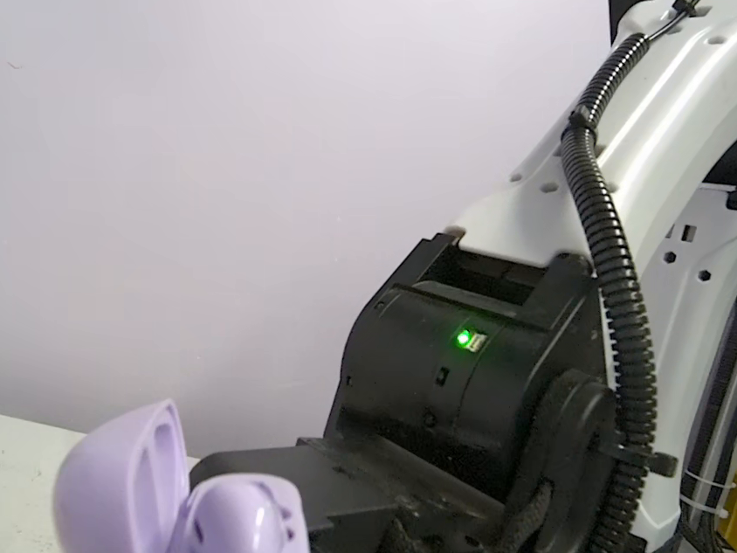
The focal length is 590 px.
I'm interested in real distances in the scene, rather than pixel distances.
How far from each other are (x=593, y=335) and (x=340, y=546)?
107 millimetres

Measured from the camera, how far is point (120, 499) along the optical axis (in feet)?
0.251

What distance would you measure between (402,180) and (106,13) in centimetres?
37.8

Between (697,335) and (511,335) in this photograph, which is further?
(697,335)

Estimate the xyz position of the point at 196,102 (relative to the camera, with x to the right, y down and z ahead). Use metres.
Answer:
(-0.200, -0.185, 0.656)

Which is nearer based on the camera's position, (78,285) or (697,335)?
(697,335)

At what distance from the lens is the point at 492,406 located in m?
0.187

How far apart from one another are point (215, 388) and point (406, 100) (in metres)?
0.384

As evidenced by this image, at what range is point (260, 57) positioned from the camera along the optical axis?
65.5 cm

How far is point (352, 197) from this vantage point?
27.00 inches

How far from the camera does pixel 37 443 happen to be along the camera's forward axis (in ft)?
1.923

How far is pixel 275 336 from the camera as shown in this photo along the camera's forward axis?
0.704 meters

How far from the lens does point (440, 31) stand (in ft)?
2.188

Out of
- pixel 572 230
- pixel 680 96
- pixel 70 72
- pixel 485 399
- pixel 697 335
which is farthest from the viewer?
pixel 70 72

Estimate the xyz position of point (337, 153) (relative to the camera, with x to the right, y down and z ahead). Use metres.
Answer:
(-0.041, -0.129, 0.677)

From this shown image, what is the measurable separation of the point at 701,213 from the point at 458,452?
0.233 m

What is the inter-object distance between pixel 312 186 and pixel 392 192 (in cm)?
9.0

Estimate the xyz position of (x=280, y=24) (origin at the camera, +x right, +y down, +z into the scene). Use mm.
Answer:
(-101, -257, 652)

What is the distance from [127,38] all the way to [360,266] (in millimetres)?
360

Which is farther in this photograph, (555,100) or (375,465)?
(555,100)

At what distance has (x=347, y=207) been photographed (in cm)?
68.7

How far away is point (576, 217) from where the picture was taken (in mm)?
230

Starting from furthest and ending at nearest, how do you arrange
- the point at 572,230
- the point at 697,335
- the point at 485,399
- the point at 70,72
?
the point at 70,72, the point at 697,335, the point at 572,230, the point at 485,399
